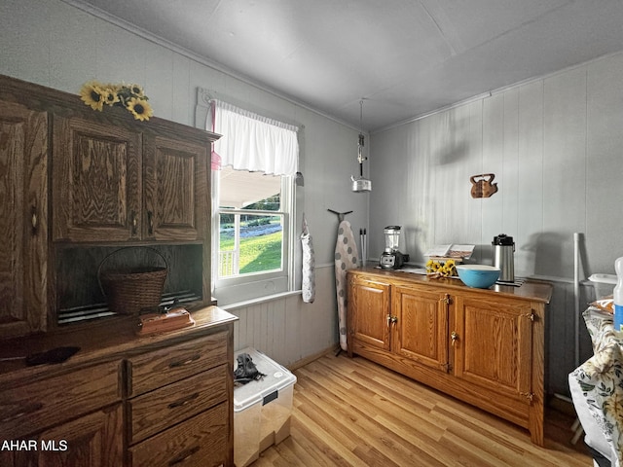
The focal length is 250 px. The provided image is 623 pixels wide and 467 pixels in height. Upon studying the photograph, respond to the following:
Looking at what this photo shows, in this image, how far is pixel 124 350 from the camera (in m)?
1.03

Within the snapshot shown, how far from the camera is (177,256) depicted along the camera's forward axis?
163 cm

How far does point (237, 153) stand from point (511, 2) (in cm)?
185

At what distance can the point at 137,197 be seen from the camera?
1.25 metres

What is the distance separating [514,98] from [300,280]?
8.11 ft

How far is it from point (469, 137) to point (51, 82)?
3.07 m

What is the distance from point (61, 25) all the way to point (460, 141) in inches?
118

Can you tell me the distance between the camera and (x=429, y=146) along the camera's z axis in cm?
265

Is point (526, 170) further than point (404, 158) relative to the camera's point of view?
No

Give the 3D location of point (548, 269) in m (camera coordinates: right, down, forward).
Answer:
(1.89, 0.28, 2.00)

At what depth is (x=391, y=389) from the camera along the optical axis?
82.7 inches

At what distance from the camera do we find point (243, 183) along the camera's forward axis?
82.1 inches

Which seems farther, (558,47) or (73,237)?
(558,47)

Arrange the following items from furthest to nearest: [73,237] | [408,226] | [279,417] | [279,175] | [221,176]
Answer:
[408,226]
[279,175]
[221,176]
[279,417]
[73,237]

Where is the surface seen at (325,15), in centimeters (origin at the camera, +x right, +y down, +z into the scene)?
(8, -123, 140)

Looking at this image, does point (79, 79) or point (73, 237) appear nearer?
point (73, 237)

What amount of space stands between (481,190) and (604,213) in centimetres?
76

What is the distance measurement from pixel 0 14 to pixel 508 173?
3373 mm

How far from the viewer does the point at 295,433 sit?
1.66m

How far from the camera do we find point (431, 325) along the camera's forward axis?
203 centimetres

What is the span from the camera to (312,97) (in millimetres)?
2342

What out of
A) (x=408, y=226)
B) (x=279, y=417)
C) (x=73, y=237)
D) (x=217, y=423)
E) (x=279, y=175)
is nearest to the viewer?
(x=73, y=237)

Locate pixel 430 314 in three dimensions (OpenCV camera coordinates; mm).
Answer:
(970, 661, 2035)
